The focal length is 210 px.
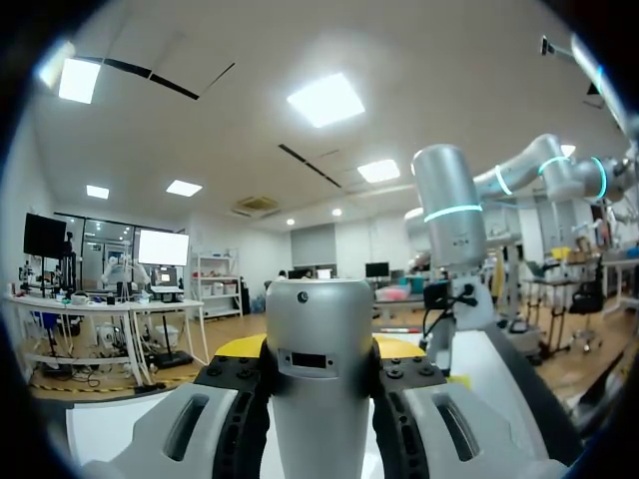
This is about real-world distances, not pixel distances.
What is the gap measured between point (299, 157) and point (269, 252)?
3733mm

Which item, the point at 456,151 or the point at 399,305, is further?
the point at 399,305

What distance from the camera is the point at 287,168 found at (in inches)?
123.11

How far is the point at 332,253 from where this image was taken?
5.837 metres

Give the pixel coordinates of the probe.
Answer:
[319,350]

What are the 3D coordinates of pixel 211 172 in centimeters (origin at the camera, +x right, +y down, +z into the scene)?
(-180.8, -119.2, 288.6)

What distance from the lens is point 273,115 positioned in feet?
6.355

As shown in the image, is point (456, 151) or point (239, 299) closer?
point (456, 151)

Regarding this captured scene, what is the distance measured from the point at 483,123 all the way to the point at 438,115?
0.698 m

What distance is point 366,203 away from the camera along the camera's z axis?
4670 millimetres

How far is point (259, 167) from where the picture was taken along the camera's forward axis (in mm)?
2992

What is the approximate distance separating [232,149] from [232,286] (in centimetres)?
346.7

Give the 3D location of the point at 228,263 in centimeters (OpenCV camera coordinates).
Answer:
(-252.3, 45.4, 514.0)

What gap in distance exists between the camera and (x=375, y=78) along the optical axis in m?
1.463

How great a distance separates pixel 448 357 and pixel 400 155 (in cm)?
317.8

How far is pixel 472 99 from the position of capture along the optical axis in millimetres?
1444

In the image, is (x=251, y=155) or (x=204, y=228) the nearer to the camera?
(x=251, y=155)

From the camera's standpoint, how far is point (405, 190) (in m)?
3.923
